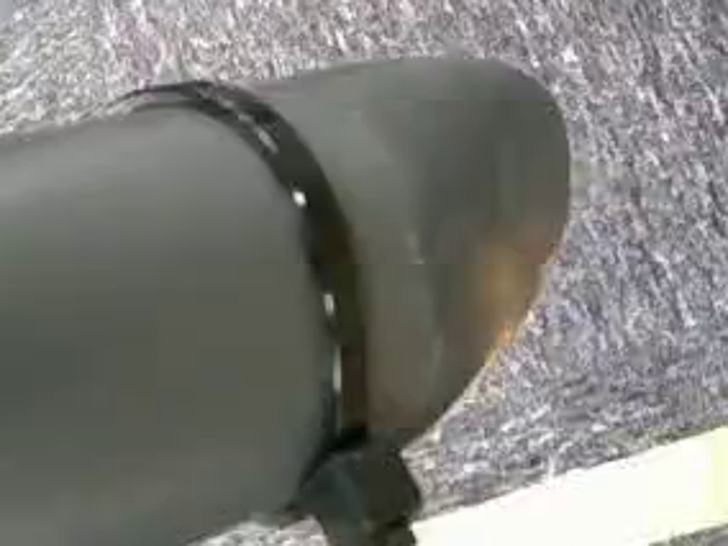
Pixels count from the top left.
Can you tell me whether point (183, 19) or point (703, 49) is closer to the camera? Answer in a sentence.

Out of point (183, 19) and point (703, 49), closest to the camera is point (703, 49).

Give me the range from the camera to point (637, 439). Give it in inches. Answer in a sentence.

Point (637, 439) lies at roughly 25.6 inches from the camera.

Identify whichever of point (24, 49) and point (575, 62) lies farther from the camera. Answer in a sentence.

Looking at point (24, 49) and point (575, 62), the one further back is point (24, 49).

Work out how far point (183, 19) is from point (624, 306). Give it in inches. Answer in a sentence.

The straight-line distance between point (183, 19) and point (624, 306) is 16.3 inches.

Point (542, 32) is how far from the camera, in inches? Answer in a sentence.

The distance between the lens and point (542, 32) is 27.6 inches.

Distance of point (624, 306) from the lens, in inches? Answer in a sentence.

Seen from the camera, point (624, 306) lies at a depth of 26.0 inches.

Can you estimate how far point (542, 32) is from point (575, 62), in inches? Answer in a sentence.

Point (575, 62) and point (542, 32) sit about 1.2 inches from each other.

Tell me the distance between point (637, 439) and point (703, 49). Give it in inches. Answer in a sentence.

The direct distance between point (637, 439) and point (703, 49) works out to 8.4 inches.

